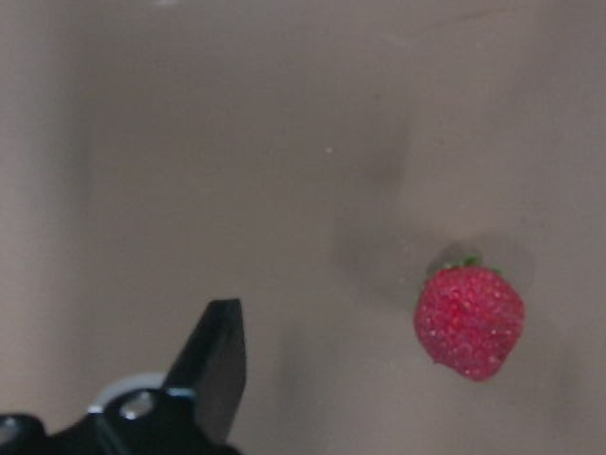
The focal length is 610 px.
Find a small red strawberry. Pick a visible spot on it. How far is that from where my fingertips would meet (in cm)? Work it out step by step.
Where the fingertips would meet: at (425, 314), depth ≈ 15.9 cm
Small red strawberry: at (470, 321), depth ≈ 16.8 cm
Forward = object depth − fingertip depth = 16.8 − 15.9 = 0.9 cm
Right of the fingertips ≈ 1.3 cm
Down from the fingertips ≈ 0.4 cm
Distance = √(forward² + right² + down²) = √(0.9² + 1.3² + 0.4²) = 1.6 cm
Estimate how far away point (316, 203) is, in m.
0.179
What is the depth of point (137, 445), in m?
0.090
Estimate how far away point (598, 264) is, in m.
0.191
